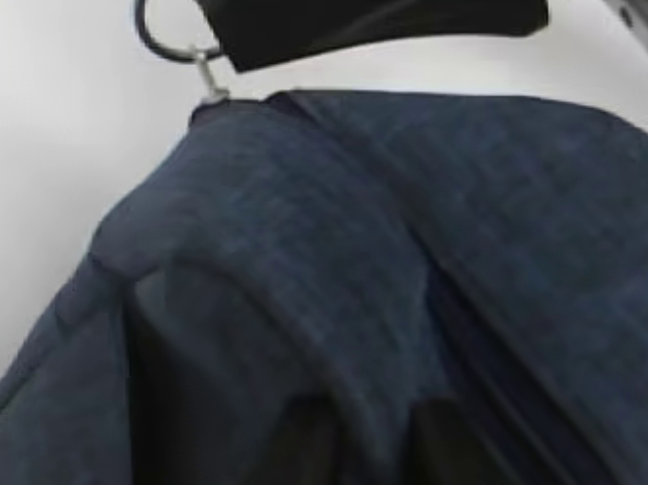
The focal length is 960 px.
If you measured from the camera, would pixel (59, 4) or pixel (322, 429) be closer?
pixel (322, 429)
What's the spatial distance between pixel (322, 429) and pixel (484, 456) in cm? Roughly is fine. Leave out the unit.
2
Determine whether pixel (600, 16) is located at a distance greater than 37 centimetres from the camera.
yep
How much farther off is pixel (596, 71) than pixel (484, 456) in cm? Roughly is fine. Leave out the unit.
35
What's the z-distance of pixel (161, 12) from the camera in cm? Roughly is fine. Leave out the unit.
43
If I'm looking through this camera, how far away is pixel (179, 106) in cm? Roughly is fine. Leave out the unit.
40
